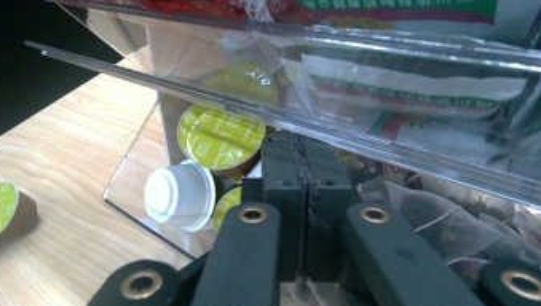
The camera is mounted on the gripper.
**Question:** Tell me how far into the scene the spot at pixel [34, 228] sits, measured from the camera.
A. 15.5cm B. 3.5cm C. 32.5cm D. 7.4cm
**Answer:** C

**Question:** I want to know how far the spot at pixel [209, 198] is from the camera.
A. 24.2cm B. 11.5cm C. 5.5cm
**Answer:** A

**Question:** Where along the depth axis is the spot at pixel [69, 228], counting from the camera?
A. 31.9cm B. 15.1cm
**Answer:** A

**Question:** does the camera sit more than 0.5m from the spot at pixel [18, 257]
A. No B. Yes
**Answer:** A

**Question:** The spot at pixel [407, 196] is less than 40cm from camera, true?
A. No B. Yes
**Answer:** B

